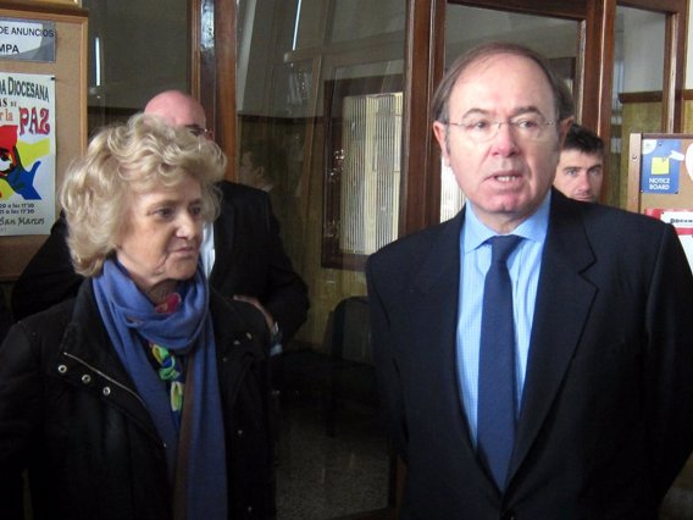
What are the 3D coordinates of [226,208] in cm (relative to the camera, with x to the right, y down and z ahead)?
(-38, -17, 289)

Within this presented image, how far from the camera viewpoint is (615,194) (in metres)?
4.71

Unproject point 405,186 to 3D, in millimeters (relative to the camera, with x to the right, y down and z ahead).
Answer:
(243, -303, 3724)

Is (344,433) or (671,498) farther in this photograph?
(671,498)

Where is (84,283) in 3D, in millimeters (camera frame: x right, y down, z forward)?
(-537, 49, 1856)

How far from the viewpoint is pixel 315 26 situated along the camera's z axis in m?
3.52

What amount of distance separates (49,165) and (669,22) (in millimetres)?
3427

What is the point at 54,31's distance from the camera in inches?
110

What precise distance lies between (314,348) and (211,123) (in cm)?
99

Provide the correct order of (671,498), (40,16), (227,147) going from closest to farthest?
1. (40,16)
2. (227,147)
3. (671,498)

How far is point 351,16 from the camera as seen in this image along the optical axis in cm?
362

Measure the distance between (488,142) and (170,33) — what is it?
5.61ft

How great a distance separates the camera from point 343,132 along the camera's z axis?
3664 millimetres

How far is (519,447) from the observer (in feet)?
5.43

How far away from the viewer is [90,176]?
1.81m

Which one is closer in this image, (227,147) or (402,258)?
(402,258)

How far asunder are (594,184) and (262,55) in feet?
4.20

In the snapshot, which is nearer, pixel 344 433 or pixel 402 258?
pixel 402 258

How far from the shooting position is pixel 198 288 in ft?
6.29

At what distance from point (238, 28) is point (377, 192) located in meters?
0.91

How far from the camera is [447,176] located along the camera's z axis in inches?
150

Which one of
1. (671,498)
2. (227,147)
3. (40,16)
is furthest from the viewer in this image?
(671,498)

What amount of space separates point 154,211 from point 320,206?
1.84 metres
